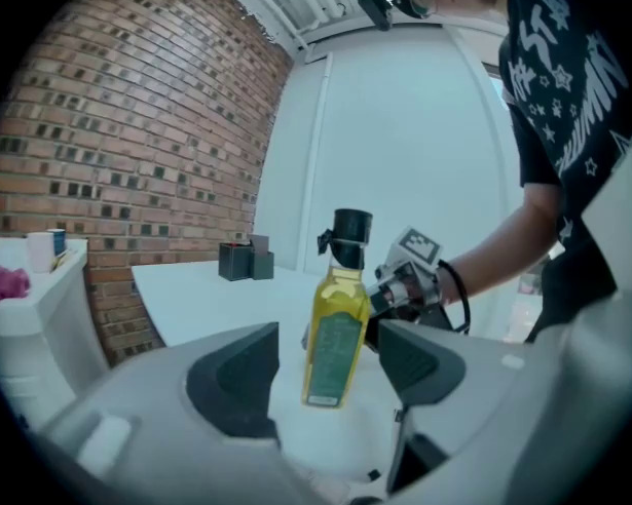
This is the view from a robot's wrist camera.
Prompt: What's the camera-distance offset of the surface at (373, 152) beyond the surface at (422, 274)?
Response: 44.9 centimetres

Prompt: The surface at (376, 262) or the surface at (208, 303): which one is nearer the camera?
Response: the surface at (208, 303)

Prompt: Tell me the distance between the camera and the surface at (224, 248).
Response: 47.7 centimetres

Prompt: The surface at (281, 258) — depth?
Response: 83.6 centimetres

